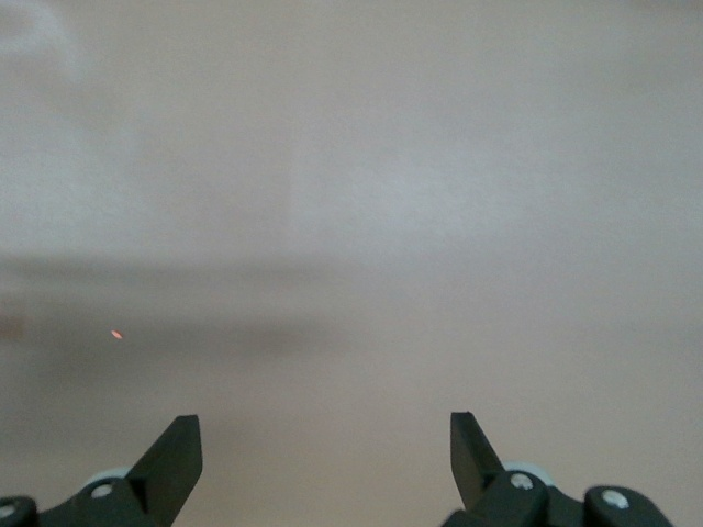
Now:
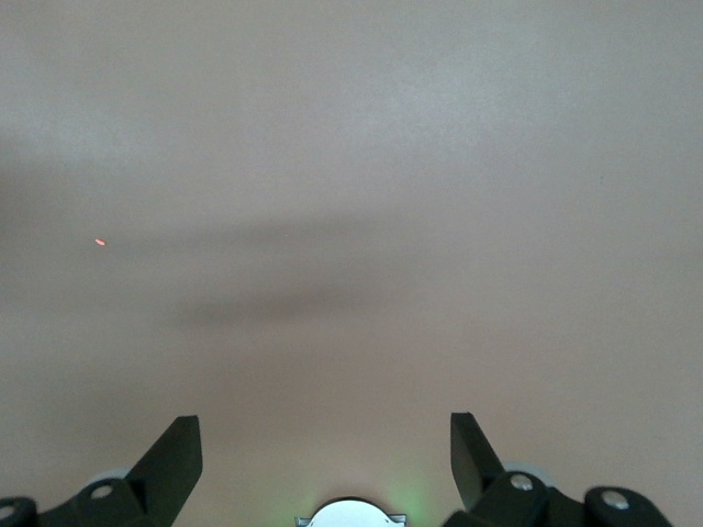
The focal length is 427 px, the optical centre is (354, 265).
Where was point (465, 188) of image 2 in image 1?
[500, 321]
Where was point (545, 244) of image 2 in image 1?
[574, 384]
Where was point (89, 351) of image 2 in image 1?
[75, 455]
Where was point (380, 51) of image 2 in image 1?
[431, 184]
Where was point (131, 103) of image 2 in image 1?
[176, 203]
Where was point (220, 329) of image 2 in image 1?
[228, 443]
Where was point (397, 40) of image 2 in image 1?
[447, 177]
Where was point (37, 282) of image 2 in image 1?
[34, 373]
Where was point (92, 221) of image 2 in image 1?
[110, 314]
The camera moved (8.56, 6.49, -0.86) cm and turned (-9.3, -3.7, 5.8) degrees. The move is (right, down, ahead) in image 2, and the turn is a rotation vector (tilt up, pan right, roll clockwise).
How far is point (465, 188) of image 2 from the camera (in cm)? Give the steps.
Match in image 1: (500, 321)
Lens distortion: small
Without the rotation = (500, 321) rotated by (9.3, 3.7, -5.8) degrees = (532, 235)
Disparity in x = 532 − 465 = 67 px
Pixels from centre = 532 − 354 = 178 px
Depth = (focal length × move right − pixels from centre × move ahead) / disparity = (427 × 8.56 − 178 × (-0.86)) / 67 = (3655.12 − (-153.08)) / 67 = 3808.2 / 67 = 56.8 cm
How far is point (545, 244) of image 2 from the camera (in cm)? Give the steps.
Match in image 1: (574, 384)
Lens distortion: small
Without the rotation = (574, 384) rotated by (9.3, 3.7, -5.8) degrees = (611, 291)
Disparity in x = 611 − 545 = 66 px
Pixels from centre = 611 − 354 = 257 px
Depth = (focal length × move right − pixels from centre × move ahead) / disparity = (427 × 8.56 − 257 × (-0.86)) / 66 = (3655.12 − (-221.02)) / 66 = 3876.14 / 66 = 58.7 cm
